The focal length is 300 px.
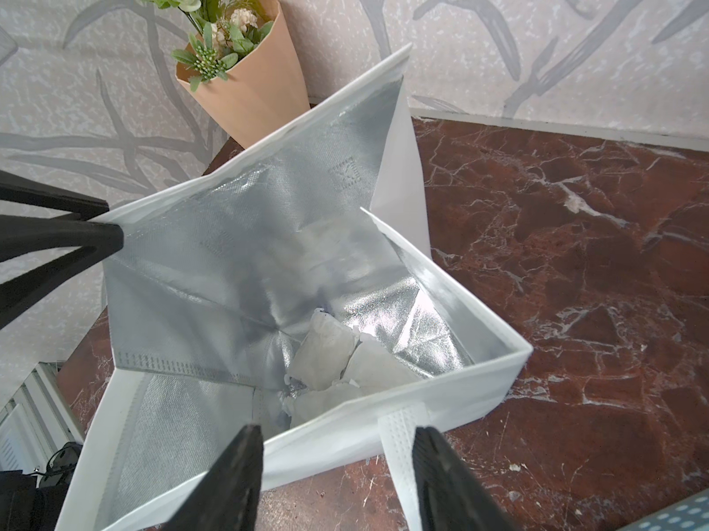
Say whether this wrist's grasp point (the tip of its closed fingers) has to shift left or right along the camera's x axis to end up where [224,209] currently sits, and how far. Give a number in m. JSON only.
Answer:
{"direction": "left", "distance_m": 0.089}

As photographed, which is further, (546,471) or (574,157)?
(574,157)

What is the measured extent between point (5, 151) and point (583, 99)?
0.866m

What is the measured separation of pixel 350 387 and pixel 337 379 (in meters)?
0.036

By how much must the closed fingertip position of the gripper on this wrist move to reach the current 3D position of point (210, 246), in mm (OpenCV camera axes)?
(-110, -65, 137)

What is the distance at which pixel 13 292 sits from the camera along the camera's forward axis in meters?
0.145

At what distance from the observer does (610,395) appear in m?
0.304

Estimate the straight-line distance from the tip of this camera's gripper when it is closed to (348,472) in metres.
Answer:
0.293

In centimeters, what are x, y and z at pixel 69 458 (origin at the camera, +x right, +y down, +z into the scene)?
(-43.9, 27.7, 43.0)

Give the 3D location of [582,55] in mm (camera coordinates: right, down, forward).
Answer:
(281, -243, 389)

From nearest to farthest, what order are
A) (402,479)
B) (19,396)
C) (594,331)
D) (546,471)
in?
(402,479), (546,471), (594,331), (19,396)

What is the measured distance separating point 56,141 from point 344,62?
52.7cm

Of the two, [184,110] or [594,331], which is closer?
[594,331]

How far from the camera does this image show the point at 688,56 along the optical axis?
13.72 inches

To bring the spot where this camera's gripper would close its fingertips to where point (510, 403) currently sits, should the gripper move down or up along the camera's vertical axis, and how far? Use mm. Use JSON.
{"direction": "down", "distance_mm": 84}

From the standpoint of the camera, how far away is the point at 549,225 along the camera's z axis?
1.272 ft

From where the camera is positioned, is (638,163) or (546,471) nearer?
(546,471)

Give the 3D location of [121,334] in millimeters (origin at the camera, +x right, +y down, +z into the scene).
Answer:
(-150, 41, 182)

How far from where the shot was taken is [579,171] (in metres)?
0.406

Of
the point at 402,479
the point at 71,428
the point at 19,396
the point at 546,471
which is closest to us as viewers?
the point at 402,479

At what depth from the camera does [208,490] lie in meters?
0.065

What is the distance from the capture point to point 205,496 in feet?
0.206

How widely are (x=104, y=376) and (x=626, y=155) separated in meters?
0.841

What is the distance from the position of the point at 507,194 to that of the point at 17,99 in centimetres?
75.2

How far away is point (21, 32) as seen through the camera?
42.1 centimetres

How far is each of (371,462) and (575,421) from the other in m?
0.209

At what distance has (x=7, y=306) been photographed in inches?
5.58
